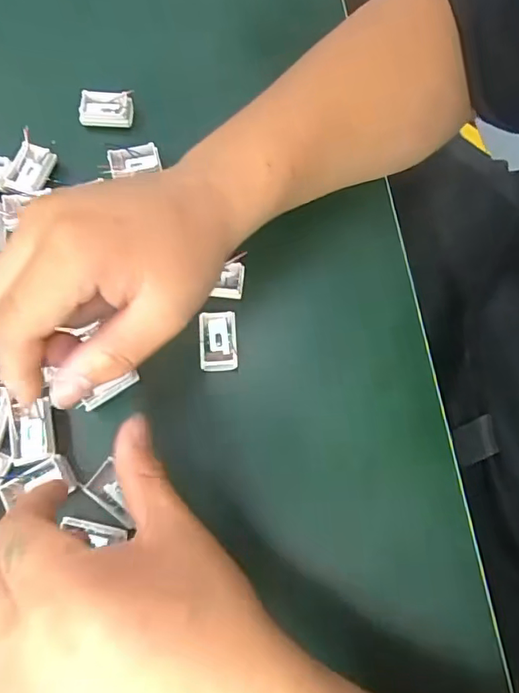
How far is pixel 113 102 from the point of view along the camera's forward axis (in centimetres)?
34.2

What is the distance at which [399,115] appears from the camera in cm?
27.8

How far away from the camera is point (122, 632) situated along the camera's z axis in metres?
0.17

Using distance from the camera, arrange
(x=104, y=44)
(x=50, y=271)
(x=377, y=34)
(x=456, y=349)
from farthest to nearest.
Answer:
(x=104, y=44) > (x=456, y=349) > (x=377, y=34) > (x=50, y=271)

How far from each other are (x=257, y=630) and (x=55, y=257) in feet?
0.51

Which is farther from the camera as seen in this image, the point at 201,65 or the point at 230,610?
the point at 201,65

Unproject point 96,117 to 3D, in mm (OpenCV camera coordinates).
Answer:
(-114, -160, 332)

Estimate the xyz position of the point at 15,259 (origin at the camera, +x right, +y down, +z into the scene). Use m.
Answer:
(-0.101, -0.037, 0.203)

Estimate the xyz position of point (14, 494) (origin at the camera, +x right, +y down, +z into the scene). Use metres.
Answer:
(-0.132, 0.079, 0.277)

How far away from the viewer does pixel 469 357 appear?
37.7 cm

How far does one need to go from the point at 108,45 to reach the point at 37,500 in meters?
0.40

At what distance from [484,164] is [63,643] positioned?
0.47 m

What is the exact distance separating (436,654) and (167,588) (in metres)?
0.18

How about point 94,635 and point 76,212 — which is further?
point 76,212

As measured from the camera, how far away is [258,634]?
18.4 cm

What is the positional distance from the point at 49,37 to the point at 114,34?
5.6cm

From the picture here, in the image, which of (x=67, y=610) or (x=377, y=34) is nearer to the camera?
(x=67, y=610)

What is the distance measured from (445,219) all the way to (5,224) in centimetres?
34.4

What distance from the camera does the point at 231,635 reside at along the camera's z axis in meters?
0.18

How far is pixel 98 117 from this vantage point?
333 millimetres

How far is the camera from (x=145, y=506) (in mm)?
215

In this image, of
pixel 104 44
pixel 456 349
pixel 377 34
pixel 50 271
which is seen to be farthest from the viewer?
pixel 104 44

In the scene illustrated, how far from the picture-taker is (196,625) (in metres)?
0.18
